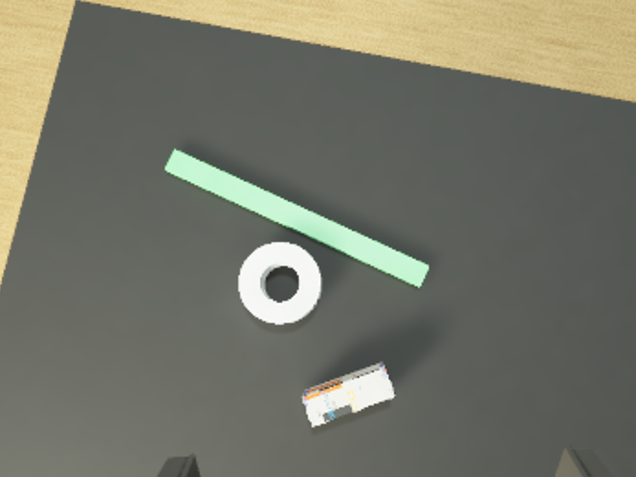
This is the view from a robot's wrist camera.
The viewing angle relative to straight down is 12°.
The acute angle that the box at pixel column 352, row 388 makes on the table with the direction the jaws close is 19°.
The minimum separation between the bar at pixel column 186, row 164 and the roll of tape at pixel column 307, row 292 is 1.4 cm.
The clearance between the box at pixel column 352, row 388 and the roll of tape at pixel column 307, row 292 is 5.7 cm.
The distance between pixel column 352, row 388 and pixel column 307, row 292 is 8.3 cm.
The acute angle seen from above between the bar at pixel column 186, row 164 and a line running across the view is 25°.
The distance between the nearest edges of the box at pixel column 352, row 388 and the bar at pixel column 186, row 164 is 7.1 cm.
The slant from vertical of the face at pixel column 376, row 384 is 89°.
